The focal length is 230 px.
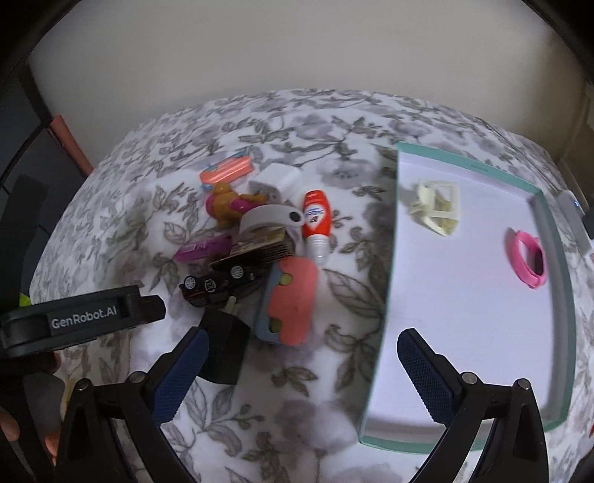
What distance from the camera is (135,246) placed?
0.249 m

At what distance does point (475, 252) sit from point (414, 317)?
98mm

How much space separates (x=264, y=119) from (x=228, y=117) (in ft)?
0.313

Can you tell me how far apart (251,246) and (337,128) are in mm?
235

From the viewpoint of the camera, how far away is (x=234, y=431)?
140 mm

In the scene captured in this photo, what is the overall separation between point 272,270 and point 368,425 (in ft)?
0.469

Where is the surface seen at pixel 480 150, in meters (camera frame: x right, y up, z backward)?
(0.286, 0.177, -0.248)

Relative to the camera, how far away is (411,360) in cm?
9.0

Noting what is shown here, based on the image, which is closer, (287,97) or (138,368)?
(138,368)

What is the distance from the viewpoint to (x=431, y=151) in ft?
0.709

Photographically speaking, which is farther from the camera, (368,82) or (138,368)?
(368,82)

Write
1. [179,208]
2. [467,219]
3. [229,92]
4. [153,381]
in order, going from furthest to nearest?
[229,92], [179,208], [467,219], [153,381]

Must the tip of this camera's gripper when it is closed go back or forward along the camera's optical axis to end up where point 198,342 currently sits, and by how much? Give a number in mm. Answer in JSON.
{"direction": "back", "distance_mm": 35}

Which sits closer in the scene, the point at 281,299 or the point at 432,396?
the point at 432,396

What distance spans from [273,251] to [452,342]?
16.3 centimetres

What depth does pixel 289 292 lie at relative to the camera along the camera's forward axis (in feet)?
0.559

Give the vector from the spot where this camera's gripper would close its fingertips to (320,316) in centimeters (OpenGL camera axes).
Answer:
(1.4, -0.7, -4.9)

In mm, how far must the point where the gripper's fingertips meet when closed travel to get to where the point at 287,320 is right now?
33

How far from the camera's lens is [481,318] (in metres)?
0.148

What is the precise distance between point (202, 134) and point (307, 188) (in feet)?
0.940

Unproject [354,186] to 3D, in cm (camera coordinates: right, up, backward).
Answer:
(5.9, 8.3, -23.8)

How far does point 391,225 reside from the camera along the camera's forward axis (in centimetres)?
20.7

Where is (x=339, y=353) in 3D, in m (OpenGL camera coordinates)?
(0.029, -0.069, -0.162)

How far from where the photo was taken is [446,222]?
17.8cm

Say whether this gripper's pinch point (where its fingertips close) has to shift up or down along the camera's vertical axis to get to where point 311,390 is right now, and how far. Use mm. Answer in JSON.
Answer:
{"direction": "down", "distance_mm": 59}

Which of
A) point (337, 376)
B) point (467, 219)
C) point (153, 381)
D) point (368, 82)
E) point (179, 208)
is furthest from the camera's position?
point (368, 82)

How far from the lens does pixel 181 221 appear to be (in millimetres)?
254
